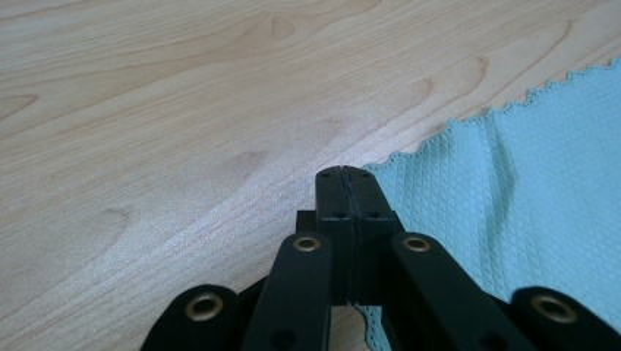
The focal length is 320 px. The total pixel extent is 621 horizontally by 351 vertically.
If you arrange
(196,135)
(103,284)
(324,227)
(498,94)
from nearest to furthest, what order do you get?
(324,227), (103,284), (196,135), (498,94)

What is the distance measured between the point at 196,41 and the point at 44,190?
85 mm

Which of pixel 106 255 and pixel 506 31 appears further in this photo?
pixel 506 31

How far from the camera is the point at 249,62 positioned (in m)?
0.14

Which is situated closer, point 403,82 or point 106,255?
point 106,255

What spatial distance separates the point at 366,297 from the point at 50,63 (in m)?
0.15

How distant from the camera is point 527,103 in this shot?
14.3 centimetres

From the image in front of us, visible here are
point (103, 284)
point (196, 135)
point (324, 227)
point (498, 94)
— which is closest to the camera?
point (324, 227)

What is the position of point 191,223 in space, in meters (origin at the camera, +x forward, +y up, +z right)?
(0.108, -0.016, -0.041)

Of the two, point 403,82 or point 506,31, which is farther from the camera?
point 506,31

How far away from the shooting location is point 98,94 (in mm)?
127

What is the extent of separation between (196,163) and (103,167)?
0.108 ft

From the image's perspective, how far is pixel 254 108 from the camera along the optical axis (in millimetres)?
130

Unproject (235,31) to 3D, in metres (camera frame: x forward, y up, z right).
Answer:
(0.148, 0.068, -0.035)

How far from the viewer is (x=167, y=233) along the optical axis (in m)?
0.11

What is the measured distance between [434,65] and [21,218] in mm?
173

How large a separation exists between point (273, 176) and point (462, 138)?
80mm

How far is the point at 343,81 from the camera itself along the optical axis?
0.14 m

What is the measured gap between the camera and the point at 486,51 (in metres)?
0.15

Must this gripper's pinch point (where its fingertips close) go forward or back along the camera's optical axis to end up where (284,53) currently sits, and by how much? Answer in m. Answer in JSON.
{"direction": "forward", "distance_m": 0.031}

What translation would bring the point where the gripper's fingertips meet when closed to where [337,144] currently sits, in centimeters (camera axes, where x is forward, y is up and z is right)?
(1.2, 2.0, 0.1)

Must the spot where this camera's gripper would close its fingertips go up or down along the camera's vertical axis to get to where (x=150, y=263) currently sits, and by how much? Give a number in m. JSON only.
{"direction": "down", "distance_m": 0.021}

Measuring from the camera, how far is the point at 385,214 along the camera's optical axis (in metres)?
0.08

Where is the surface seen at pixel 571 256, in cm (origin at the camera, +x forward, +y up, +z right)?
(11.3, -2.9, 9.4)

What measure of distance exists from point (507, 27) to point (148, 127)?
0.18m

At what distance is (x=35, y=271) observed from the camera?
0.10 meters

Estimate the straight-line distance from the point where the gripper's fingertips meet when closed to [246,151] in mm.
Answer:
39
